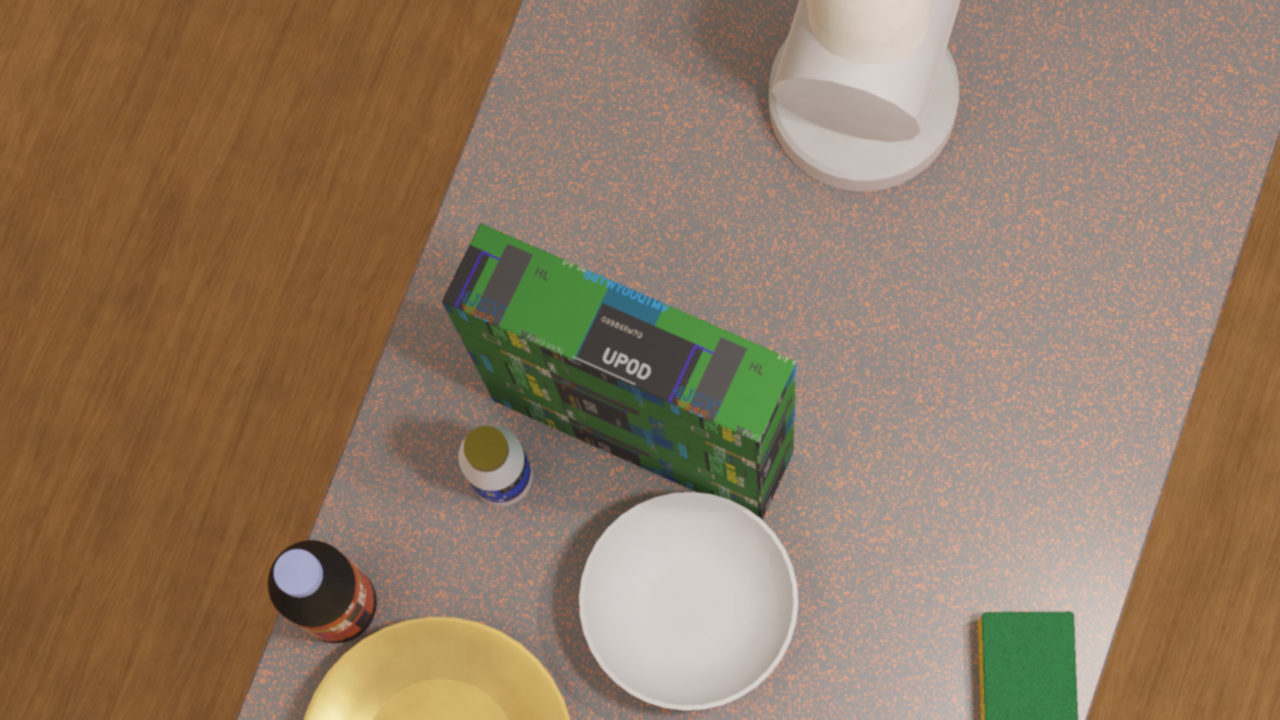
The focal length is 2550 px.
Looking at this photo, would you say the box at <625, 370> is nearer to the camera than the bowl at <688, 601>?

Yes

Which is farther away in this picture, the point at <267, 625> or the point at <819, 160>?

The point at <267, 625>

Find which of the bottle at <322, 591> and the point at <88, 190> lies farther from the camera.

The point at <88, 190>

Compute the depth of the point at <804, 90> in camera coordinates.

About 1.72 m

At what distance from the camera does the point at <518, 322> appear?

About 1.56 m

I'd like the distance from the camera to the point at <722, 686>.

About 1.78 m

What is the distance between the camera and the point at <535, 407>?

About 1.80 m

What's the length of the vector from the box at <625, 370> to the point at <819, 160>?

About 0.36 m

